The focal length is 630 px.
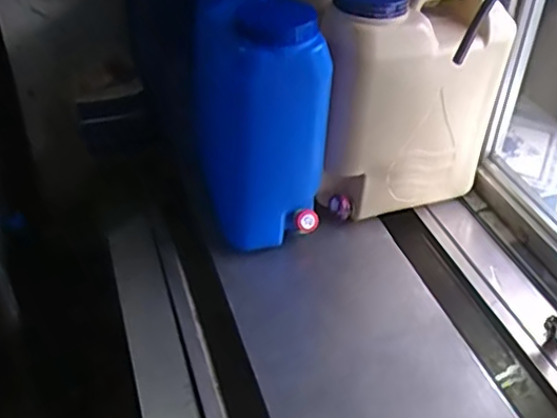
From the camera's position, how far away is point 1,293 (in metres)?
1.204

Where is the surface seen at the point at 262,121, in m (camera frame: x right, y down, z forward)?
(-0.027, -0.149, 1.079)

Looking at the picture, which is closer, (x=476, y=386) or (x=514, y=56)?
(x=476, y=386)

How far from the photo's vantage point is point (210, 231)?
1200mm

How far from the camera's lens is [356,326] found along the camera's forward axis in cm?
105.7

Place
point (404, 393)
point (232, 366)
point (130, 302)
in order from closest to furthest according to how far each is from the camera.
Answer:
point (404, 393)
point (130, 302)
point (232, 366)

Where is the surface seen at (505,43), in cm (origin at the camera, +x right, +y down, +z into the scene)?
(40.4, -29.4, 111.1)

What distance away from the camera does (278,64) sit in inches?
38.24

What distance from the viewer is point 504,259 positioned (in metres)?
1.225

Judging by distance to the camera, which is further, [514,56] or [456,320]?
[514,56]

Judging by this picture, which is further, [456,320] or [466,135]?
[466,135]

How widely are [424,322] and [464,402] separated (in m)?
0.150

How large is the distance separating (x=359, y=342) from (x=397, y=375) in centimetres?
8.0

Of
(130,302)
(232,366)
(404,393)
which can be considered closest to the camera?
(404,393)

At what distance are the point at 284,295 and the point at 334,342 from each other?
0.416 ft

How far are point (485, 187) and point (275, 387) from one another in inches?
26.76

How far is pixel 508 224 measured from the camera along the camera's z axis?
1.295 m

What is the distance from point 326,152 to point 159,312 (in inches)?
15.88

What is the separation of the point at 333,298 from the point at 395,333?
126 mm

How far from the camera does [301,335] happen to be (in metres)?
1.032

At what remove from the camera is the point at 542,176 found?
141.4cm

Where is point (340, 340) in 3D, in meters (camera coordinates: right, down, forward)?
(0.101, 0.213, 1.031)

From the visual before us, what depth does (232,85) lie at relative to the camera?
3.498 ft
